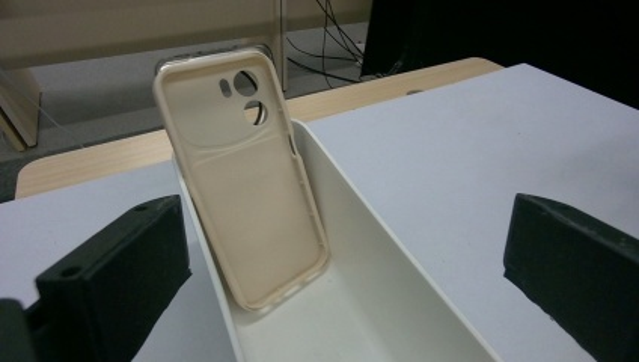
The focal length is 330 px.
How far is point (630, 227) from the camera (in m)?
0.320
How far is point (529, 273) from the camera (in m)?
0.083
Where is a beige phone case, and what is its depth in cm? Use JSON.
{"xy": [219, 94], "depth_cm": 21.5}
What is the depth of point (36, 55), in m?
1.257
